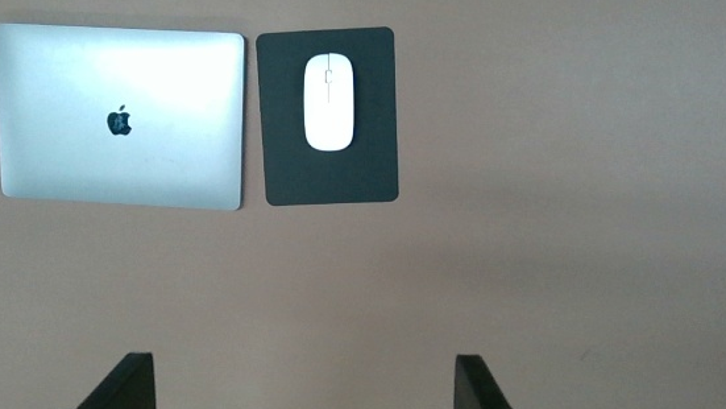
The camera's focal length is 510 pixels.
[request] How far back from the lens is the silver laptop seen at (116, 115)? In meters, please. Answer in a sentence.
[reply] Measured from the camera, the silver laptop seen at (116, 115) is 0.617 meters away.
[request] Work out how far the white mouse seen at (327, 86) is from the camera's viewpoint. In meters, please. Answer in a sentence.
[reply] The white mouse seen at (327, 86) appears at a camera distance of 0.599 meters.
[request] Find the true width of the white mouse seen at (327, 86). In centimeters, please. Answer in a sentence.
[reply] The estimated width of the white mouse seen at (327, 86) is 5.9 centimeters.
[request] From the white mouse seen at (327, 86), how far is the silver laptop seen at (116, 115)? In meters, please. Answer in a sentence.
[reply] The distance of the white mouse seen at (327, 86) from the silver laptop seen at (116, 115) is about 0.258 meters.
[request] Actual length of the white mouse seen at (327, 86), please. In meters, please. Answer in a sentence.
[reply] Taking its longest dimension, the white mouse seen at (327, 86) measures about 0.113 meters.
